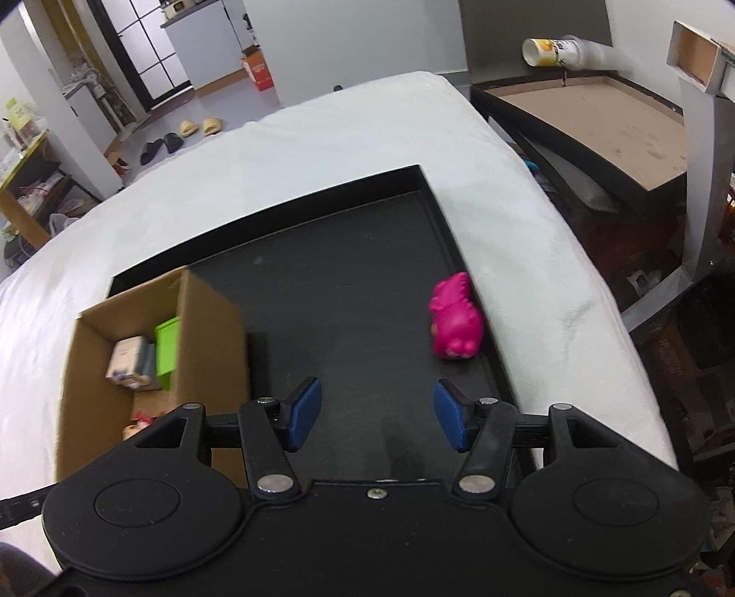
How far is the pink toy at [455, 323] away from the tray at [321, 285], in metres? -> 0.133 m
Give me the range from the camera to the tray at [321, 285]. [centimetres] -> 30.7 cm
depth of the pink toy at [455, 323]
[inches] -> 9.0 in
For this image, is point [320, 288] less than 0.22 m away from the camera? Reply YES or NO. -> NO
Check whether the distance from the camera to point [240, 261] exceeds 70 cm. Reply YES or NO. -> NO
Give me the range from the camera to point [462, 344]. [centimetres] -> 22.7 cm
